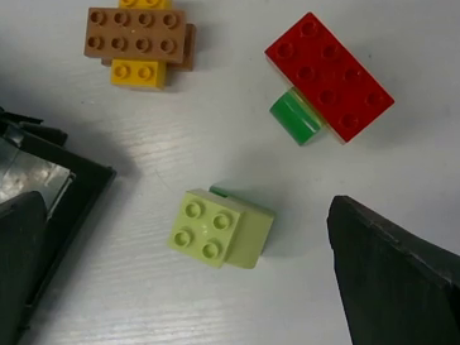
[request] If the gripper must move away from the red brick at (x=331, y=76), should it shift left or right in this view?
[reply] left
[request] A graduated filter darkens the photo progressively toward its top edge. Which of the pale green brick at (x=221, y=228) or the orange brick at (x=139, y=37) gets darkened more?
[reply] the orange brick
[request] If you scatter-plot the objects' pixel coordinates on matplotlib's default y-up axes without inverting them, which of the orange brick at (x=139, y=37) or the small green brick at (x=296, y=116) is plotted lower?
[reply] the orange brick
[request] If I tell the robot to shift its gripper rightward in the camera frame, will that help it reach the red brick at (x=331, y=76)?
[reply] yes
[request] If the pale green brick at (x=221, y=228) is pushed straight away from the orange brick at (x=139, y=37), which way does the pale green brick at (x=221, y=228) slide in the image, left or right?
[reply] right
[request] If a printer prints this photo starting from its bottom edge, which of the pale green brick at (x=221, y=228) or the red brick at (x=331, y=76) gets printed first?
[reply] the pale green brick
